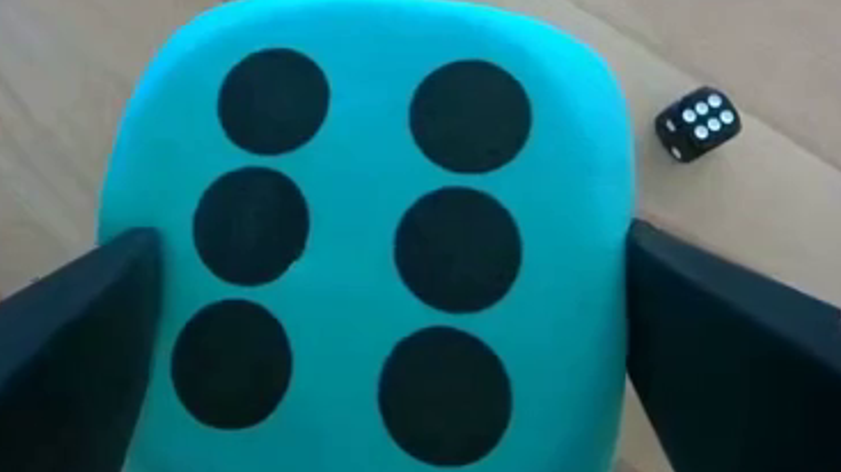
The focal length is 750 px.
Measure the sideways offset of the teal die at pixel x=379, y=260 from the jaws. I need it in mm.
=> 4 left
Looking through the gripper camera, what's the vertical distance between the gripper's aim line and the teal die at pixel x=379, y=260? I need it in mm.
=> 5 up
